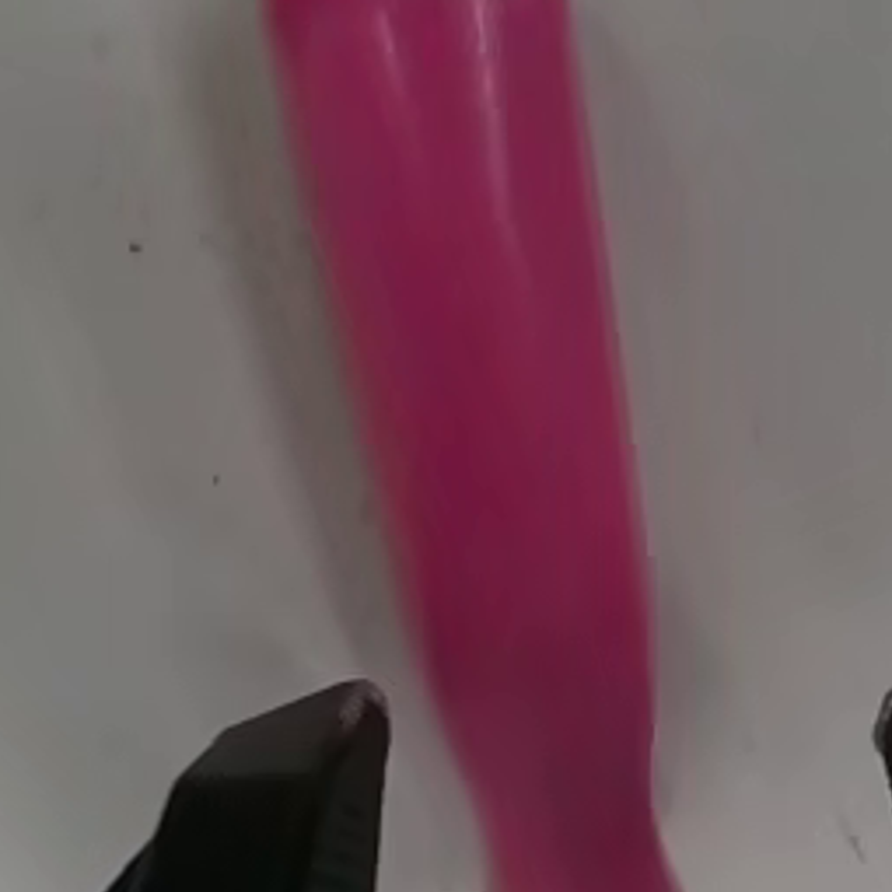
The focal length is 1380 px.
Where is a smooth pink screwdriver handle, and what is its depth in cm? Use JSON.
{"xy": [421, 36], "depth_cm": 8.4}
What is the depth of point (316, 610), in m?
0.110
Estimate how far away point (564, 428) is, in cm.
9.5
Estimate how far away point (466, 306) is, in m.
0.091
